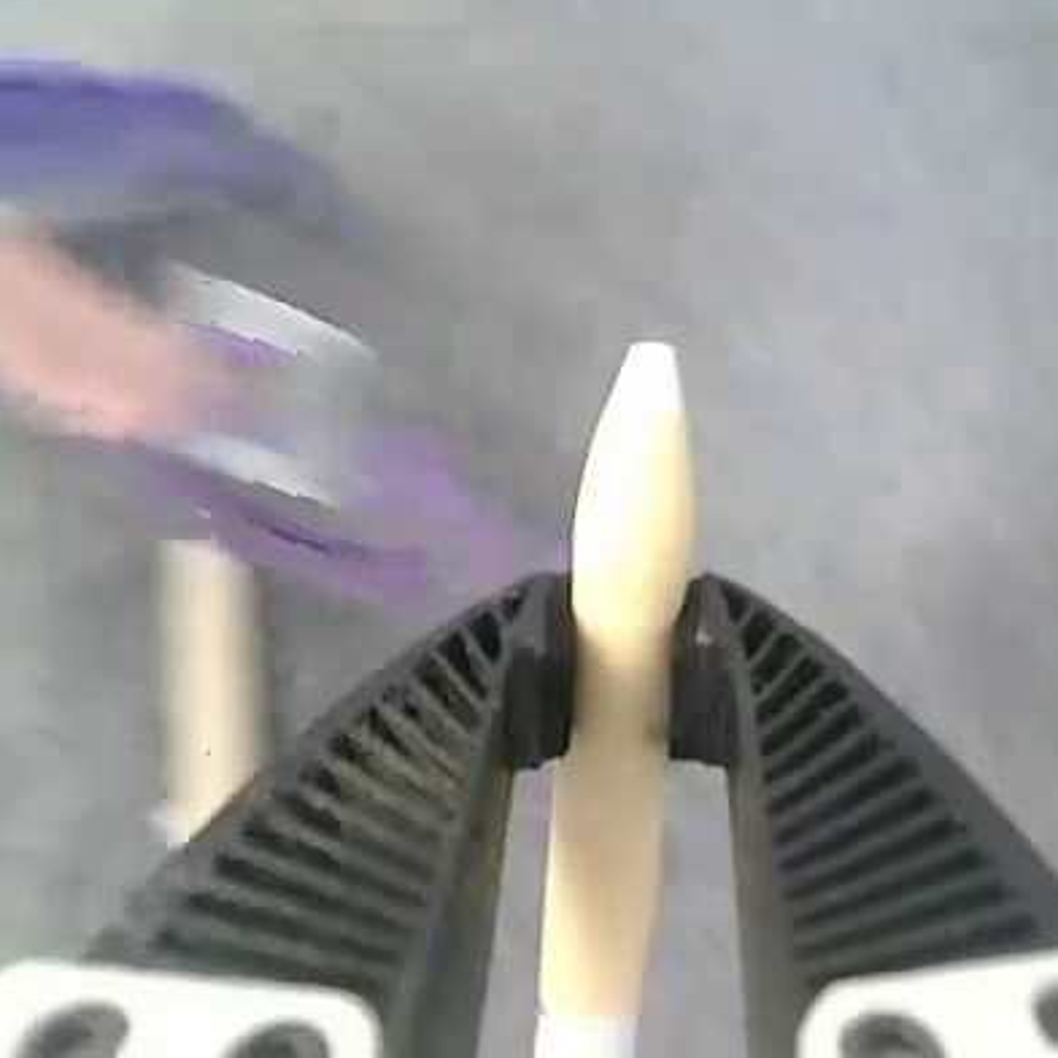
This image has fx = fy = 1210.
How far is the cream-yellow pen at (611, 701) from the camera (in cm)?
12.5
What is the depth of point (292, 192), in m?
0.287
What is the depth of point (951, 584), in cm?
23.6
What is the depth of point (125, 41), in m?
0.309
